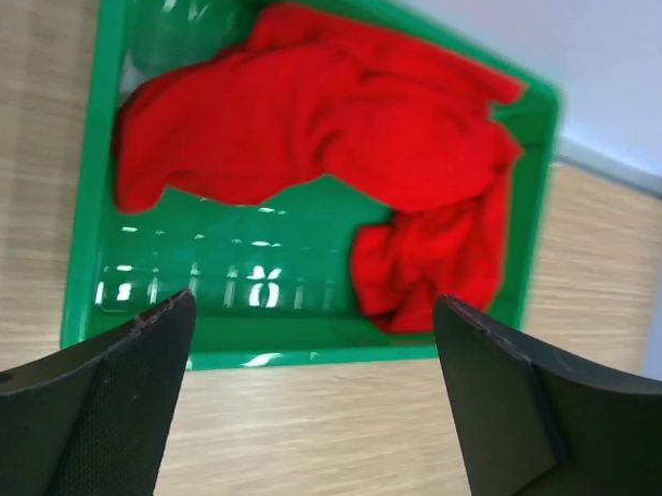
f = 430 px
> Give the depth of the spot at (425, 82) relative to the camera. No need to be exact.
13 inches
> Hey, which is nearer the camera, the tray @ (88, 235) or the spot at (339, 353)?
the tray @ (88, 235)
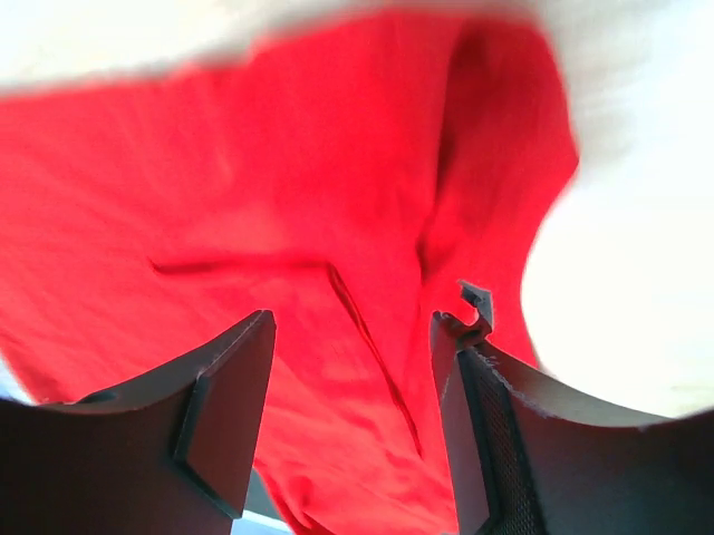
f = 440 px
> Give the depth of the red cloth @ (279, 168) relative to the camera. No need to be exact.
9 inches
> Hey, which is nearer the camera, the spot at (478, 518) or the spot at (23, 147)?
the spot at (478, 518)
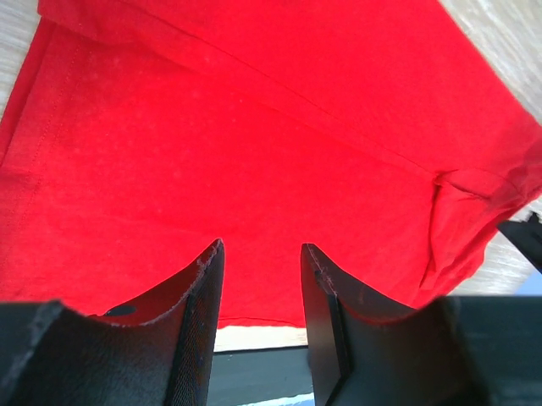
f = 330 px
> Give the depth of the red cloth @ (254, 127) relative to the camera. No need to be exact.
10 inches
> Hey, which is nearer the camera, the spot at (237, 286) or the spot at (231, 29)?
the spot at (231, 29)
